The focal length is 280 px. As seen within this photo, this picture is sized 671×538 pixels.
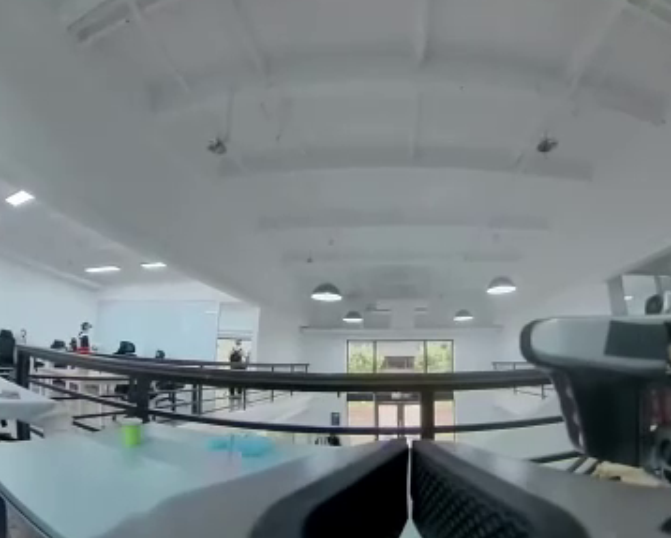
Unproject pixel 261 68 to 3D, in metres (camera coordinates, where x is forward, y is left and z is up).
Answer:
(2.752, 0.842, 2.063)

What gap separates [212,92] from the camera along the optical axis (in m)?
3.000

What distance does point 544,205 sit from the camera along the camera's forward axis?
14.486ft

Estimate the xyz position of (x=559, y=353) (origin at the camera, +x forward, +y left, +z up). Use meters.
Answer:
(0.125, -0.126, -0.047)

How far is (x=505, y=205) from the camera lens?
15.372ft

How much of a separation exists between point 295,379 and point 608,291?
5.302 meters

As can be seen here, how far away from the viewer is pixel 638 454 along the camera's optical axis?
0.299ft

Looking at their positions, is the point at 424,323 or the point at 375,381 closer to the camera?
the point at 375,381

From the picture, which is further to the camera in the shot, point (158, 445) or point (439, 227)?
point (439, 227)

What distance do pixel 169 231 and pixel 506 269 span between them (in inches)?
284.82

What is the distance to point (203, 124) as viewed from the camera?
3560 millimetres

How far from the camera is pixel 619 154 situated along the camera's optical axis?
288.2cm

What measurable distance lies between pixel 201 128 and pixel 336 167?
1903mm

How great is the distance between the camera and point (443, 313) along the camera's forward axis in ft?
23.007

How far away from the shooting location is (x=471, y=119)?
317.9cm

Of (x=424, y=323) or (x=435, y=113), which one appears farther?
(x=424, y=323)

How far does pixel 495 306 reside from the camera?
22.230 feet

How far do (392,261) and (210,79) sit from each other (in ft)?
16.099

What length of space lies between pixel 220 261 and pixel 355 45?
3.869 metres

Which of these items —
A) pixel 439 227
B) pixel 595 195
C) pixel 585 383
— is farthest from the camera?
pixel 439 227

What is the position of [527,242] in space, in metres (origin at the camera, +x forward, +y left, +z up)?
(5.477, -4.267, 0.713)

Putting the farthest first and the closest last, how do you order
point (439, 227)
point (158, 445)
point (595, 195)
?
point (439, 227), point (595, 195), point (158, 445)

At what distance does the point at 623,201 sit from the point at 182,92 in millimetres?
6173
